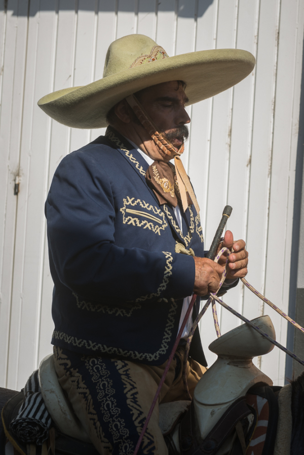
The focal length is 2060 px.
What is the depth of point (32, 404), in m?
4.912
